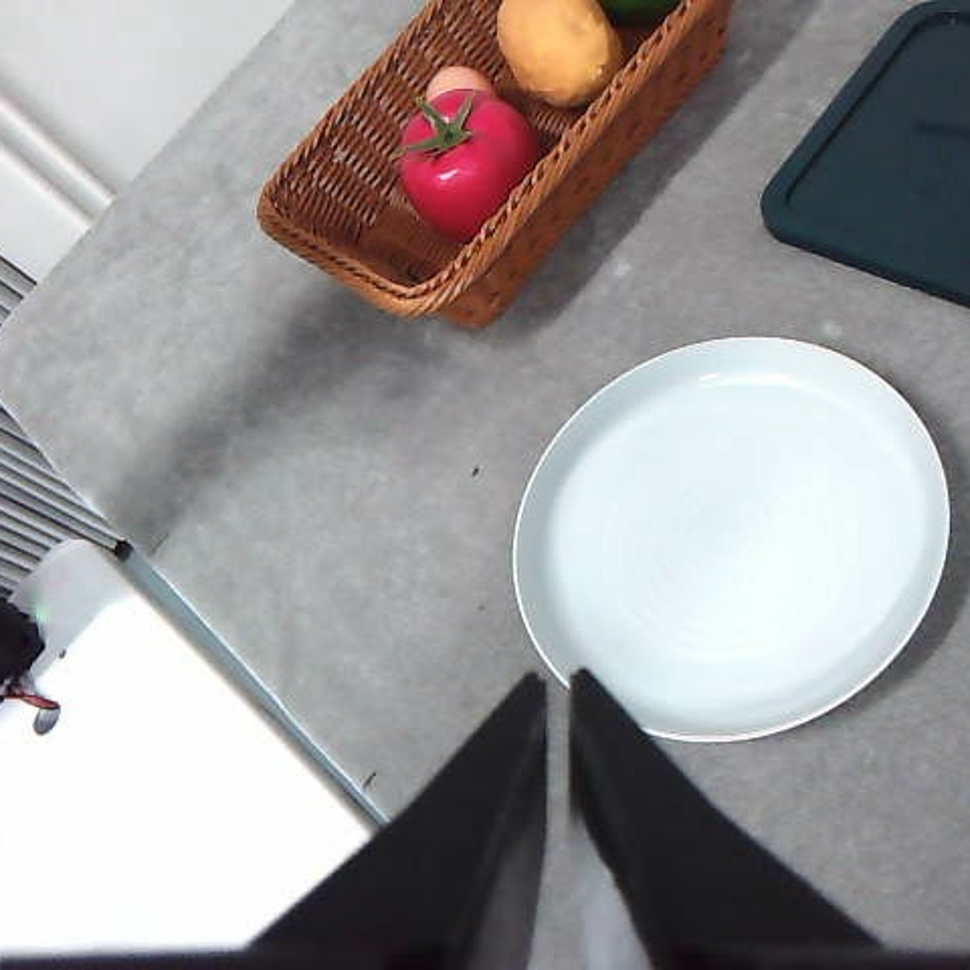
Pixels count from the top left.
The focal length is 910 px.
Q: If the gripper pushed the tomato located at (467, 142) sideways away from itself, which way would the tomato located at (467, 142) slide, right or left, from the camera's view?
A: left
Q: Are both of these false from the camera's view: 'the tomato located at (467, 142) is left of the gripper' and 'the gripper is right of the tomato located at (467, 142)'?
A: no
